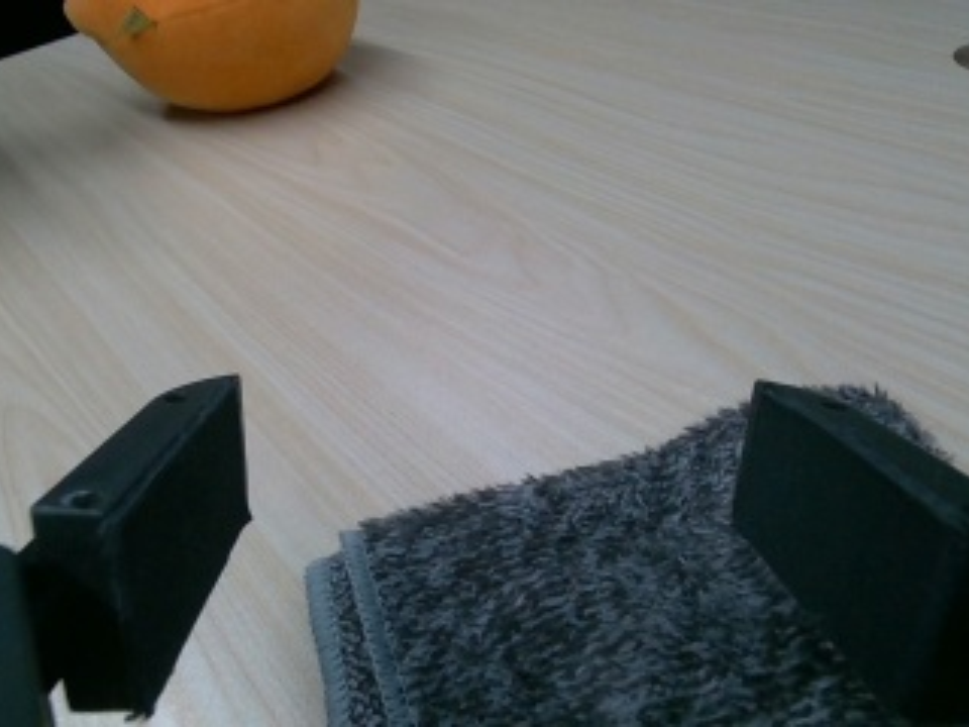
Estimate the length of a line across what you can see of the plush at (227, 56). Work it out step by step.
Physical size ≈ 12.1 cm
Endpoints: (110, 56), (340, 56)
Size in the image = 340 − 110 = 230 px
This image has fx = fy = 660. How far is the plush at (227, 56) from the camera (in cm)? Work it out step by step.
Depth = focal length × physical size ÷ size in the image = 660 × 12.1 ÷ 230 = 34.7 cm
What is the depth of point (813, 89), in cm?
32.4
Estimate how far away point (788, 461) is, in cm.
8.5
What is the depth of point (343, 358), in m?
0.22
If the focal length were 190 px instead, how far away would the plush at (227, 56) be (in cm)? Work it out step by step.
Depth = focal length × physical size ÷ size in the image = 190 × 12.1 ÷ 230 = 10.0 cm
